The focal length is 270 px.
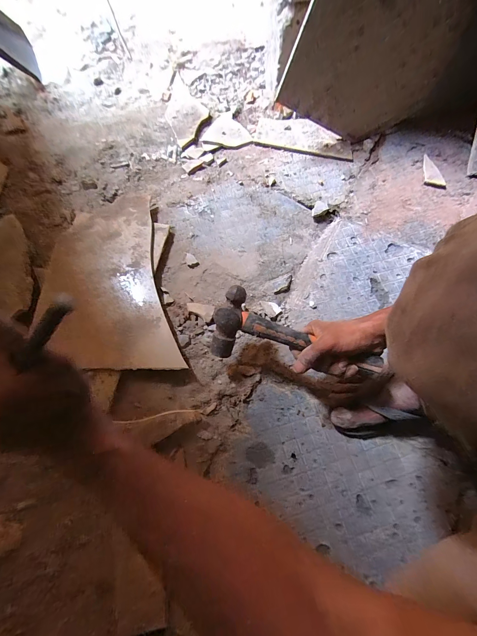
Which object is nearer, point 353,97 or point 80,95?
point 353,97

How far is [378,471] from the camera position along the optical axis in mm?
454

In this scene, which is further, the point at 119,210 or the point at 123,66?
the point at 123,66

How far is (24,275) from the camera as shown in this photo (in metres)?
0.530

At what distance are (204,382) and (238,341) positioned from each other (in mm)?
98

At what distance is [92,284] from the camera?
0.537 meters

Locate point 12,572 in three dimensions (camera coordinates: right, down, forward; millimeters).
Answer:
(-327, 369, 395)

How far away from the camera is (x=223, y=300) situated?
55.6 cm

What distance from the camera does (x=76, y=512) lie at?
0.422m

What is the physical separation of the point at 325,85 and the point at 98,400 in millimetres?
794

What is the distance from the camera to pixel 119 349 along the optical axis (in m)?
0.484

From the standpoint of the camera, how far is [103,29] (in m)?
0.889

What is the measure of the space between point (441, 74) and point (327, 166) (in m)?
0.336

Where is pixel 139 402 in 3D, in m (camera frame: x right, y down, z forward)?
(-0.172, 0.147, 0.472)

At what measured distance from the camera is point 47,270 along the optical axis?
1.788 feet

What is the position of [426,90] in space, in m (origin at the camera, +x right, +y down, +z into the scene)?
(0.465, -0.563, 0.675)

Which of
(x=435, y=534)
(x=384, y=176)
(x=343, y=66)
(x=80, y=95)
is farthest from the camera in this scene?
(x=80, y=95)

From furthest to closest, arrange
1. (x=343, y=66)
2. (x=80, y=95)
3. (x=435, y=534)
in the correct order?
(x=80, y=95), (x=343, y=66), (x=435, y=534)

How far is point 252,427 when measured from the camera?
0.478 m

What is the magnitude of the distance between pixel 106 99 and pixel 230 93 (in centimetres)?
35.8

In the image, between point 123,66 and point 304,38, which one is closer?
point 304,38

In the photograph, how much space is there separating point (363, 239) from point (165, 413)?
0.548 meters

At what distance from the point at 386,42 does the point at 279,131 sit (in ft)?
0.867
